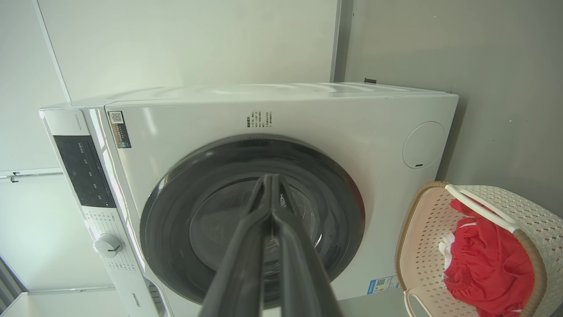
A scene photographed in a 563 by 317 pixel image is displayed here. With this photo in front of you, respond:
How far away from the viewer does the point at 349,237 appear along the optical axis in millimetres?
512

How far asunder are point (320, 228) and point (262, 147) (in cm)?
25.1

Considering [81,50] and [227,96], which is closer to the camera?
[227,96]

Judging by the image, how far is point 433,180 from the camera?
0.52 meters

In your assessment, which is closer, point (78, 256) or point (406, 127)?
point (406, 127)

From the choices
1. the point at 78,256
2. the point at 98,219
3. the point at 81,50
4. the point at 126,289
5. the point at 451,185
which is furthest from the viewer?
the point at 78,256

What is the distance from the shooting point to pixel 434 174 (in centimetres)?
50.8

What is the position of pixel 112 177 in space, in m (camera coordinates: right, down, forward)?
(-0.340, 0.002, 0.434)

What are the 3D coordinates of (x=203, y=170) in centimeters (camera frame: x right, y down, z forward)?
(-14.3, -1.1, 40.6)

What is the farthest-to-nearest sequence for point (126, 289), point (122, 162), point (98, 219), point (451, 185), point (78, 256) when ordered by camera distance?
1. point (78, 256)
2. point (126, 289)
3. point (98, 219)
4. point (122, 162)
5. point (451, 185)

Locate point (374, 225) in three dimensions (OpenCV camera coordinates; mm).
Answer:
(238, 126, 551)

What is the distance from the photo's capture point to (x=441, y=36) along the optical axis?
507 mm

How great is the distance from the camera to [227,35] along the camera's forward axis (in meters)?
0.87

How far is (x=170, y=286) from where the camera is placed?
0.50m

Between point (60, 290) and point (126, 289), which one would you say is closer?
point (126, 289)

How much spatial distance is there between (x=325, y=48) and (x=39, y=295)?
2145mm

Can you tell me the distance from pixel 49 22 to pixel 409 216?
1.36 meters

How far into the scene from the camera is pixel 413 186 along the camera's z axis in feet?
1.69

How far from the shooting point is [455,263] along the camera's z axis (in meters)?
0.45

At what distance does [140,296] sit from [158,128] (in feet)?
1.61

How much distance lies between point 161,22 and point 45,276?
1.55 meters

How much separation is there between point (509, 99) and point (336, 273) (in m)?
0.51

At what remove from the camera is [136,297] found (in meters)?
0.59
